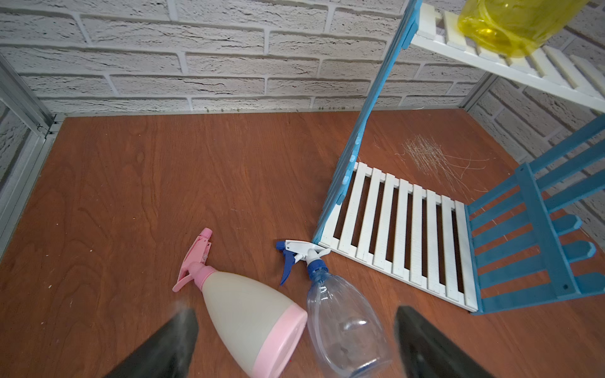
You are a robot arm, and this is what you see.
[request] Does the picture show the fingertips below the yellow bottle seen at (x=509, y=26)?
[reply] Yes.
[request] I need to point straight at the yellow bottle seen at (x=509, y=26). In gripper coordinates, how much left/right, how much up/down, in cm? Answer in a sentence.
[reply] The sideways and vertical offset from the gripper's axis to the yellow bottle seen at (x=509, y=26) is 19.9 cm to the right and 13.0 cm up.
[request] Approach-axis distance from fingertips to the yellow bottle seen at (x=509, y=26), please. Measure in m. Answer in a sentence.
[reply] The fingertips would draw level with the yellow bottle seen at (x=509, y=26) after a forward move of 0.182 m.
